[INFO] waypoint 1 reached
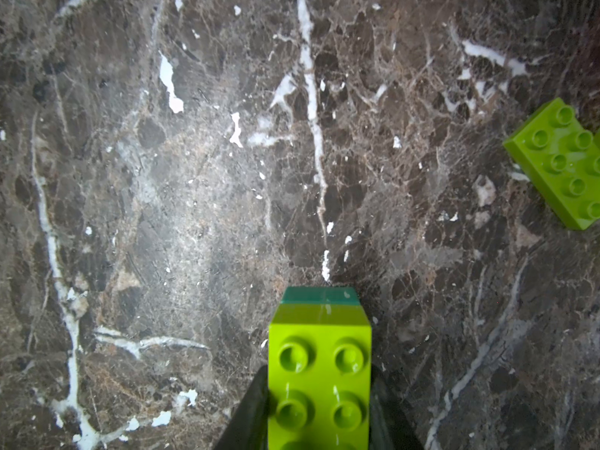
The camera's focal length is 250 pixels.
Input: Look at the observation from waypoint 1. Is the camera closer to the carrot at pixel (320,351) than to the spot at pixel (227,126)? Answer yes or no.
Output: yes
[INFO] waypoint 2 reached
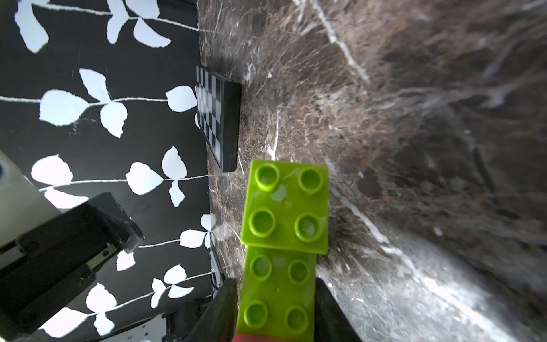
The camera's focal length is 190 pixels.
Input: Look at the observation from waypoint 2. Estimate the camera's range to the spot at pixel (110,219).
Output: approx. 179 millimetres
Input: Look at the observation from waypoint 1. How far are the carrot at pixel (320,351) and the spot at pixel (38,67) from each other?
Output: approx. 217 millimetres
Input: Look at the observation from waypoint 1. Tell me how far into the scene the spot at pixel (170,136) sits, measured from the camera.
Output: approx. 156 millimetres
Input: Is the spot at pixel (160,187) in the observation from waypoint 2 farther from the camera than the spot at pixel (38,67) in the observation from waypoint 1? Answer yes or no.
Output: yes
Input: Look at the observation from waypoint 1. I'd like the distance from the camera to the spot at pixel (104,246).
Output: approx. 164 millimetres
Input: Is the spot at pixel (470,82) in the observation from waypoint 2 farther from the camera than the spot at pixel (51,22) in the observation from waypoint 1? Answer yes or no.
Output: no
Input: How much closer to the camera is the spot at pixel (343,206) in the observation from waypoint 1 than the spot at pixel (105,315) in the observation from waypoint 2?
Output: 510 millimetres
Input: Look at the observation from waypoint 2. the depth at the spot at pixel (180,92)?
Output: approx. 611 millimetres
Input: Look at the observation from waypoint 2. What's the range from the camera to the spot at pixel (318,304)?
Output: approx. 74 millimetres
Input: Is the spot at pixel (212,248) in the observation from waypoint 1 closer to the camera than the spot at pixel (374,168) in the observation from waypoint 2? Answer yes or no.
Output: no
